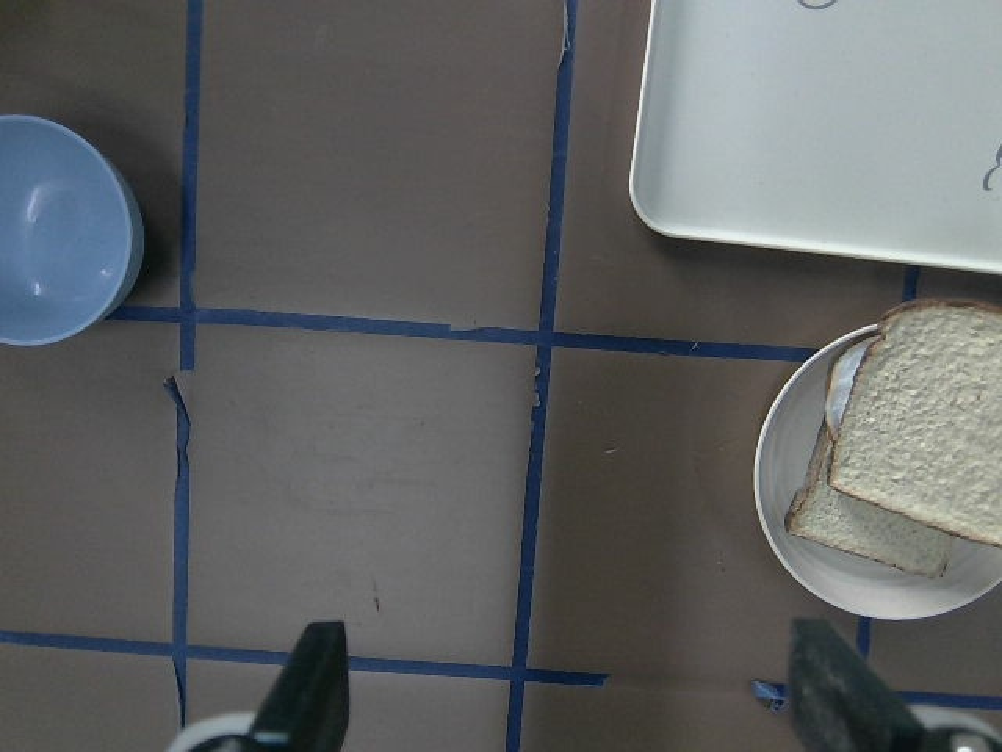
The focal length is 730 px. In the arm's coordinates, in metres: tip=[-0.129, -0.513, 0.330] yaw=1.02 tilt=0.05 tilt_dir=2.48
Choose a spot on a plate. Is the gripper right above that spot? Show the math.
Plate: pixel (868, 588)
Going straight down, the gripper lands at: (525, 432)
Error right in the image ≈ 0.230 m
Error up in the image ≈ -0.110 m
Image right, in the arm's axes = (cos(yaw), sin(yaw)) = (cos(1.02), sin(1.02)) = (0.523, 0.852)
Image up, in the arm's axes = (-sin(yaw), cos(yaw)) = (-0.852, 0.523)
Move = error right * image right + error up * image up = 0.230 * (0.523, 0.852) + (-0.110) * (-0.852, 0.523) = (0.214, 0.138) m
New position = tip + move = (-0.129, -0.513) + (0.214, 0.138) = (0.085, -0.375) m
Length of the move = sqrt(0.214^2 + 0.138^2) = 0.255 m
Lined up (within 0.02 m)? 0.255 >= 0.02, so no
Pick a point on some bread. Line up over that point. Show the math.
Bread: pixel (830, 517)
Going straight down, the gripper lands at: (525, 432)
Error right in the image ≈ 0.202 m
Error up in the image ≈ -0.059 m
Image right, in the arm's axes = (cos(yaw), sin(yaw)) = (cos(1.02), sin(1.02)) = (0.523, 0.852)
Image up, in the arm's axes = (-sin(yaw), cos(yaw)) = (-0.852, 0.523)
Move = error right * image right + error up * image up = 0.202 * (0.523, 0.852) + (-0.059) * (-0.852, 0.523) = (0.156, 0.141) m
New position = tip + move = (-0.129, -0.513) + (0.156, 0.141) = (0.027, -0.372) m
Length of the move = sqrt(0.156^2 + 0.141^2) = 0.210 m
Lined up already (within 0.02 m)? 0.210 >= 0.02, so no
